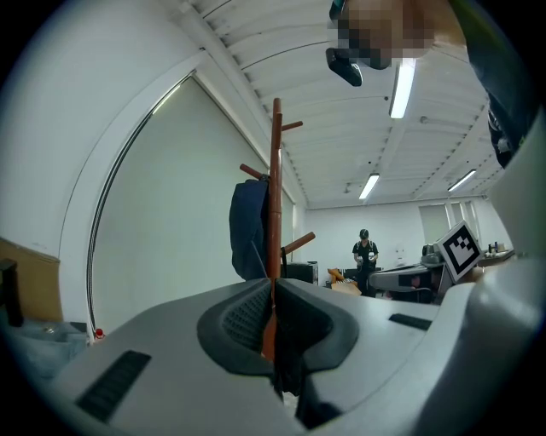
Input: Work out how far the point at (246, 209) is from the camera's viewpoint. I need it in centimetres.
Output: 23.0 centimetres
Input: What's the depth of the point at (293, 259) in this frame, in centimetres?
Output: 352.8 centimetres
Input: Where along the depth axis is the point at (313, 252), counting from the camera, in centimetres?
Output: 405.1 centimetres
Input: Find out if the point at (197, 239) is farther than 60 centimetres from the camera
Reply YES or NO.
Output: YES
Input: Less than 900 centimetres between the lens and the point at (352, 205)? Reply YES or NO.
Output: YES
